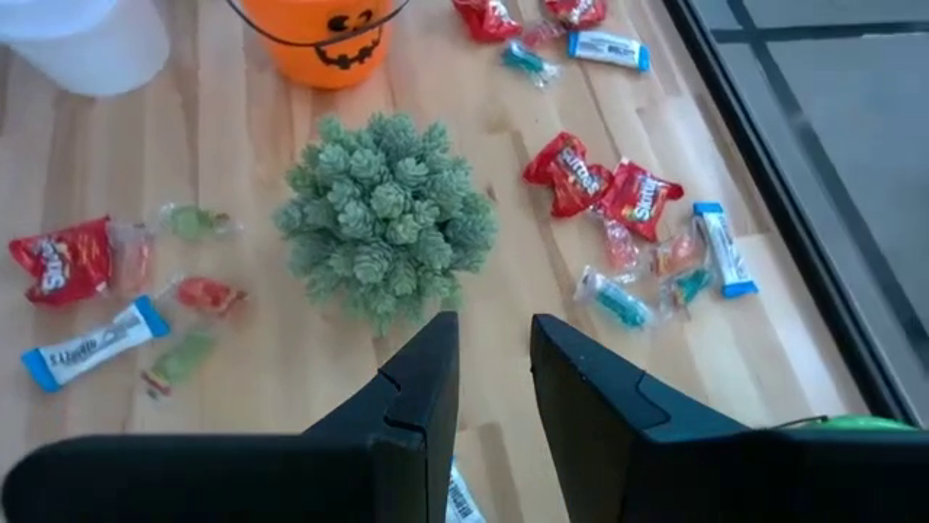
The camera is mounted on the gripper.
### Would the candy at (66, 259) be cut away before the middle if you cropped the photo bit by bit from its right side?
no

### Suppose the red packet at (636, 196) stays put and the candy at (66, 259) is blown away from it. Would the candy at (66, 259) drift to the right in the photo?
no

